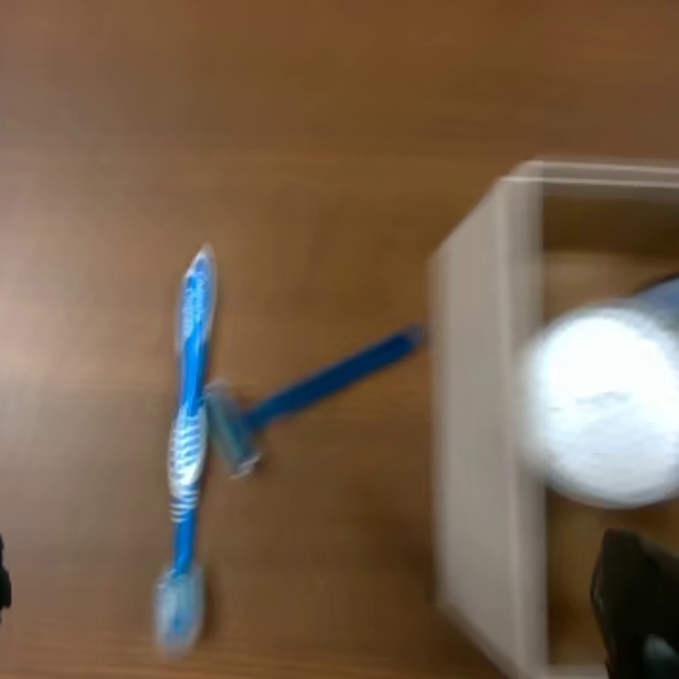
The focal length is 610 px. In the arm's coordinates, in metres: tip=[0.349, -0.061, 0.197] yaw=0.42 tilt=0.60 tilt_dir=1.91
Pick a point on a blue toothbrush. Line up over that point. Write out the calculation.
Blue toothbrush: pixel (182, 585)
Spot straight below the gripper: (281, 467)
Error right in the picture ~ -0.047 m
Error up in the picture ~ -0.056 m
Picture right, in the arm's axes = (cos(yaw), sin(yaw)) = (cos(0.42), sin(0.42)) = (0.913, 0.408)
Picture up, in the arm's axes = (-sin(yaw), cos(yaw)) = (-0.408, 0.913)
Move = error right * picture right + error up * picture up = -0.047 * (0.913, 0.408) + (-0.056) * (-0.408, 0.913) = (-0.020, -0.070) m
Target = tip + move = (0.349, -0.061) + (-0.020, -0.070) = (0.329, -0.131) m
Length of the move = sqrt((-0.020)**2 + (-0.070)**2) = 0.073 m
Lined up before moving (within 0.02 m)? 0.073 >= 0.02, so no
